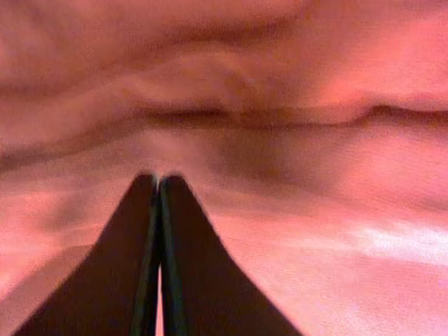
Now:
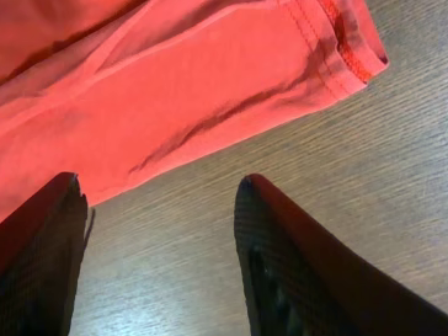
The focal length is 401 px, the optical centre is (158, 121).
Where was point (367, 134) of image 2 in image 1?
out of view
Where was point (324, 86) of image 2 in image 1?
out of view
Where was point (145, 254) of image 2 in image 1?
out of view
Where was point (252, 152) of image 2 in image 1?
out of view
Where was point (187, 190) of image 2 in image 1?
out of view
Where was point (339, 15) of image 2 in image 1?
out of view
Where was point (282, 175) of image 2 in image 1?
out of view
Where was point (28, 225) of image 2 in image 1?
on the gripper
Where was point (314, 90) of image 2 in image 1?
out of view
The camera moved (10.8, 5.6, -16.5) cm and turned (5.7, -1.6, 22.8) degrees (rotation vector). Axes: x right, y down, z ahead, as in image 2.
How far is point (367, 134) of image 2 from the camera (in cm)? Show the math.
Match in image 1: out of view, so can't triangulate
Depth ≈ 22.8 cm
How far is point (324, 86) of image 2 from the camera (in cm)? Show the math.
Match in image 1: out of view, so can't triangulate
Depth ≈ 21.8 cm
